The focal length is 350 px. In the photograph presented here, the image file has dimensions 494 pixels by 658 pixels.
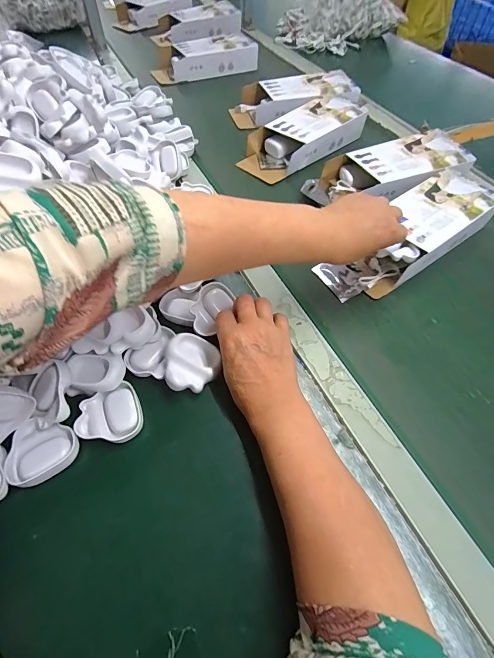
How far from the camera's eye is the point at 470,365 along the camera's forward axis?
1.312ft

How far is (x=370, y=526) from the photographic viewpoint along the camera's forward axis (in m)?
0.249

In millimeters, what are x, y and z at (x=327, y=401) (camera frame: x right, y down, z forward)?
(86, 77, 371)

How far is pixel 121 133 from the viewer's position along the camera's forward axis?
585mm

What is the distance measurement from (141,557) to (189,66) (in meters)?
0.944

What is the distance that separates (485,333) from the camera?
1.390 feet

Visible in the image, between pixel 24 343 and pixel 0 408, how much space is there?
138 mm

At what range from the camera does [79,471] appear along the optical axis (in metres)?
0.336

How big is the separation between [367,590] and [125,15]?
56.99 inches

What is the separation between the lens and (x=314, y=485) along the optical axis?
0.269m

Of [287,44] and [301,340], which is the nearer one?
[301,340]

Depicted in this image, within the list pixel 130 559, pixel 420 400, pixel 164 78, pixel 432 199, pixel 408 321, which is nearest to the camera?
pixel 130 559

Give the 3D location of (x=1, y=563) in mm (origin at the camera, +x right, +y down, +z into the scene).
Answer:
(-203, 194, 287)

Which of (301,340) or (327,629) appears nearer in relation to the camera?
(327,629)

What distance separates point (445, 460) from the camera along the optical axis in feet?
1.115

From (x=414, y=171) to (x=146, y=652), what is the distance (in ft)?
2.094

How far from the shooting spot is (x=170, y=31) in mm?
940

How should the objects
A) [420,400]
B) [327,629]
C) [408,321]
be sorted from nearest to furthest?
[327,629] → [420,400] → [408,321]

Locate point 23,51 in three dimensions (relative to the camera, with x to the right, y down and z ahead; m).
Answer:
(-0.337, -0.418, 0.528)

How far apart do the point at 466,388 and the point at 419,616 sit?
0.243 m

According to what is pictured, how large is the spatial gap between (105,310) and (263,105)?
2.008ft

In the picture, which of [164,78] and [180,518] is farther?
[164,78]

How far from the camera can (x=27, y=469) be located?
318 millimetres
